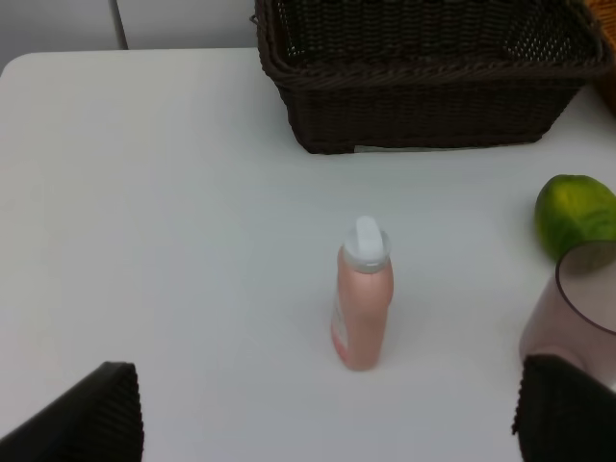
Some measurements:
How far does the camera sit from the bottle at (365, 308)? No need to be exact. 34 cm.
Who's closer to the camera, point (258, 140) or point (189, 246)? Point (189, 246).
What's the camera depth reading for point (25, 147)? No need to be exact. 53 cm.
